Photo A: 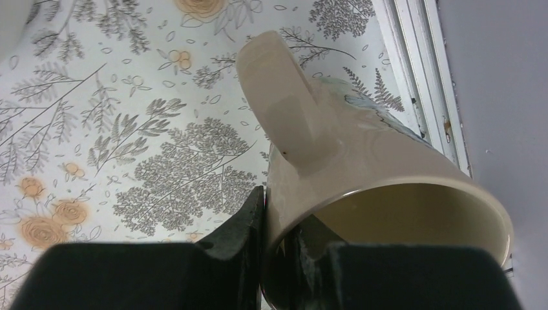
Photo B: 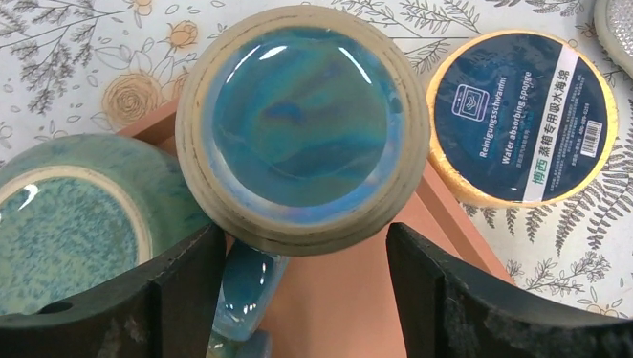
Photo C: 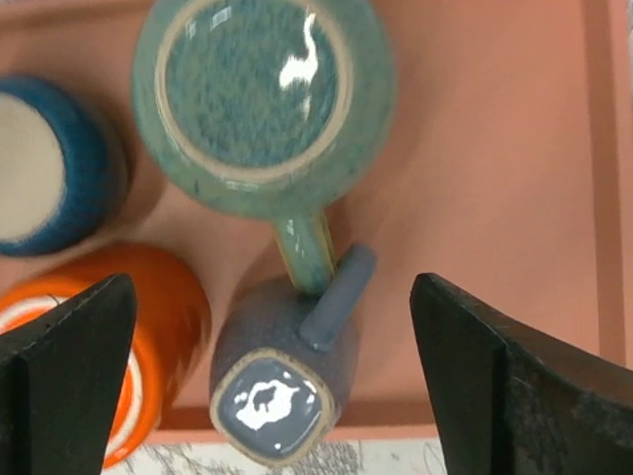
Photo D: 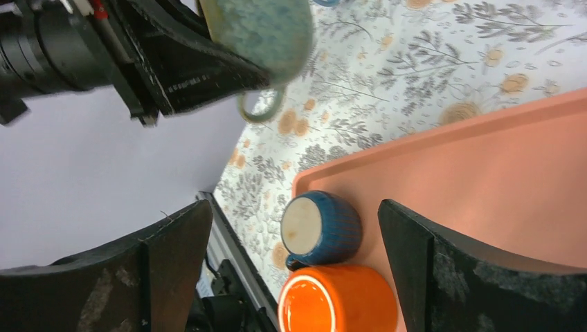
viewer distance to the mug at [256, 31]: 21.7 centimeters
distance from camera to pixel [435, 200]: 29.1 centimeters
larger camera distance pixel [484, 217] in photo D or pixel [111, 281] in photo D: Pixel [484, 217] in photo D
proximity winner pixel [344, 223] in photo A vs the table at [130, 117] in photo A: Pixel [344, 223] in photo A
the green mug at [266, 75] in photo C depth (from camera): 20.3 centimeters
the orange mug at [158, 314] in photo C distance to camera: 23.2 centimeters
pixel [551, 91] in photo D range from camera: 25.5 centimeters
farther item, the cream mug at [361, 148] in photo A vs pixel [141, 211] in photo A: Pixel [141, 211] in photo A
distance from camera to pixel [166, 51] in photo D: 20.0 centimeters
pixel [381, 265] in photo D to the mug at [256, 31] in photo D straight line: 25.7 centimeters
